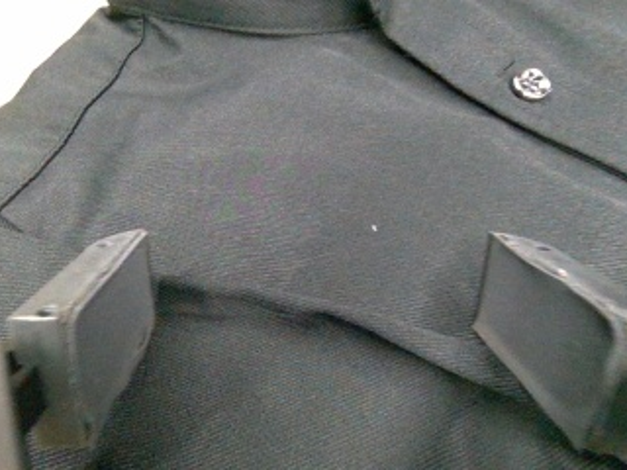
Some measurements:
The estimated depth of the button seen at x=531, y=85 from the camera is 13.9cm.
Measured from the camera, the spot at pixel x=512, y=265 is 8.5cm away.
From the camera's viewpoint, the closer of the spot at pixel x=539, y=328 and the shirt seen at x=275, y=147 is the spot at pixel x=539, y=328.
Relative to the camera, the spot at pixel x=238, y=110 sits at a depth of 13.0cm.
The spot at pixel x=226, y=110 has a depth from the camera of 13.0cm.
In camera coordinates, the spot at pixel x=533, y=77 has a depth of 14.1cm.
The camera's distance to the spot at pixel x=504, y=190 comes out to 12.0cm.
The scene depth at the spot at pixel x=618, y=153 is 12.8cm.
